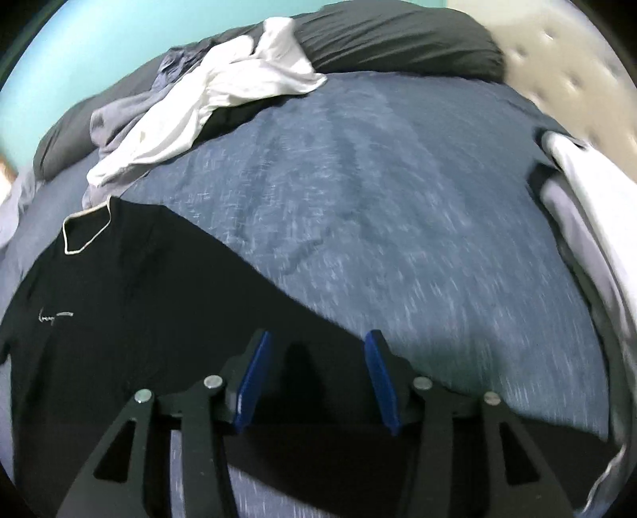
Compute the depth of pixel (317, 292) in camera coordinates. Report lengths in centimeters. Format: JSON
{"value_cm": 17}
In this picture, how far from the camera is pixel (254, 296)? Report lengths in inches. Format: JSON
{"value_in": 6}
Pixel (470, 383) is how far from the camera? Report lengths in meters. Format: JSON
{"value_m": 0.12}
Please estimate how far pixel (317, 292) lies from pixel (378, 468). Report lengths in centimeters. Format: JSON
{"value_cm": 12}
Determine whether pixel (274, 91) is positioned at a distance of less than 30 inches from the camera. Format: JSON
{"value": true}
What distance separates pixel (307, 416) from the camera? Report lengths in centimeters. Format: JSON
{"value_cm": 12}
